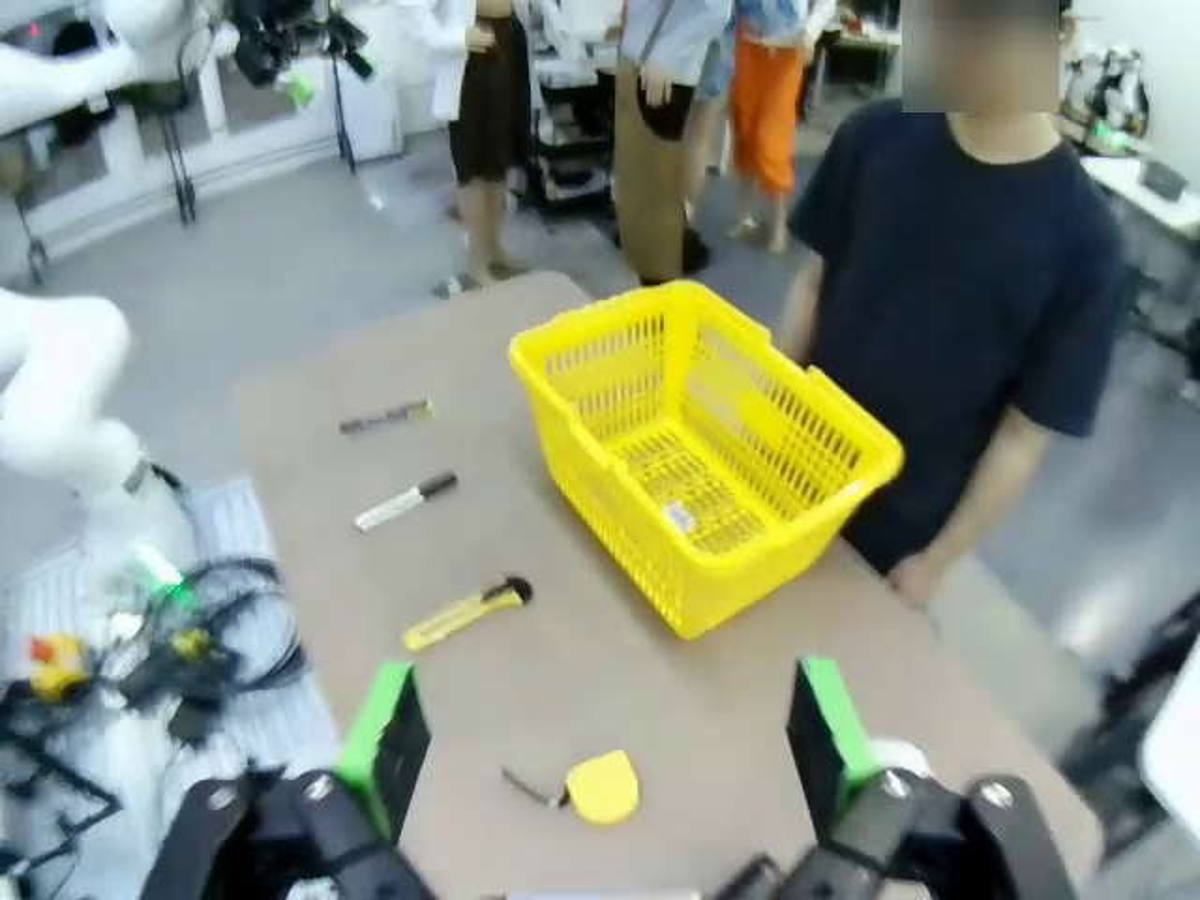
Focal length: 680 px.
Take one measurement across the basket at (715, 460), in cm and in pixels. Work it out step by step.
Physical span ≈ 27.6 cm
Edge pixels: (583, 516), (781, 355)
Apparent span = √((781 − 583)² + (516 − 355)²) = 255 px
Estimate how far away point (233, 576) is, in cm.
86.7
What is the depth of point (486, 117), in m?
2.05
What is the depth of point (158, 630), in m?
0.77
